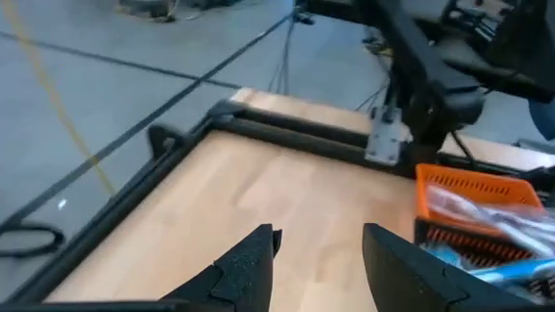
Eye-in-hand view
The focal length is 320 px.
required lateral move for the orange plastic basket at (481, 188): Right
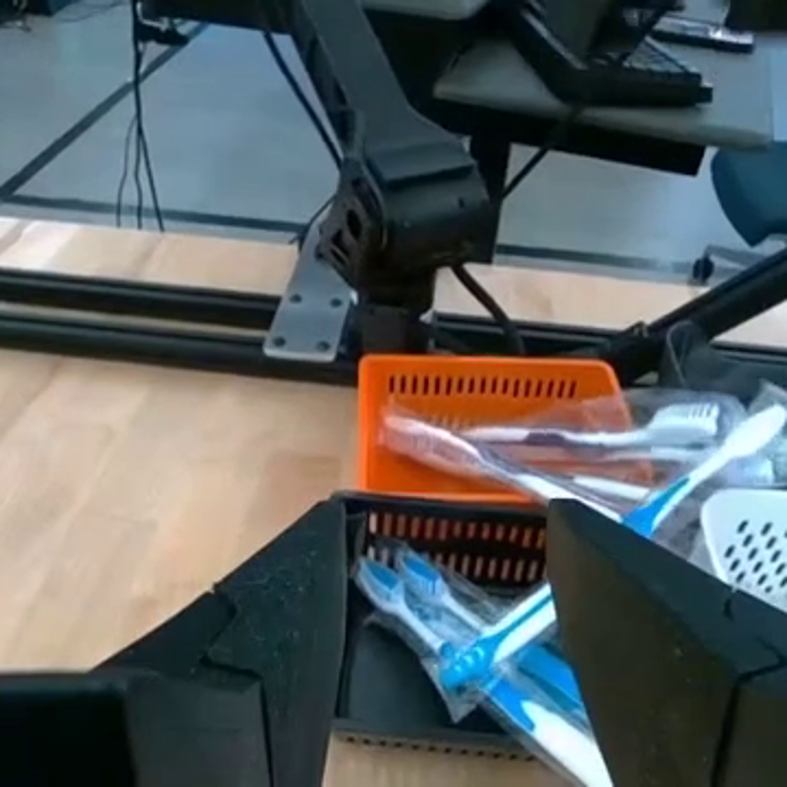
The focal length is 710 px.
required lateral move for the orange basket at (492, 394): Right
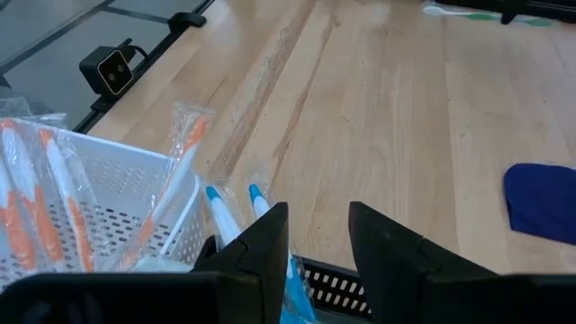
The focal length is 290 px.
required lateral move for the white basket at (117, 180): Left
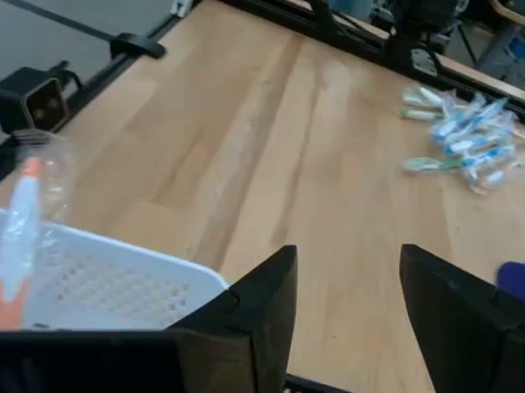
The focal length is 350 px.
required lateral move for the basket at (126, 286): Left
